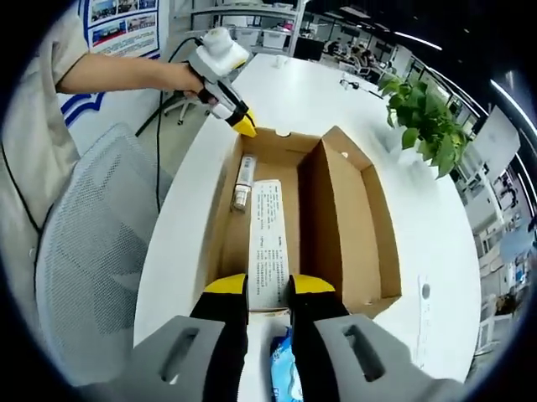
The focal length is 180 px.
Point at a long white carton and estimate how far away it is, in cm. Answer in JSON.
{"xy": [269, 244], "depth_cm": 12.3}
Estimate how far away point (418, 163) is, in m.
0.529
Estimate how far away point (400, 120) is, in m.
0.390
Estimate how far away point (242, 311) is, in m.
0.070
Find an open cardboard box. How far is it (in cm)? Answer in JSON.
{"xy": [352, 226], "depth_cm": 24.8}
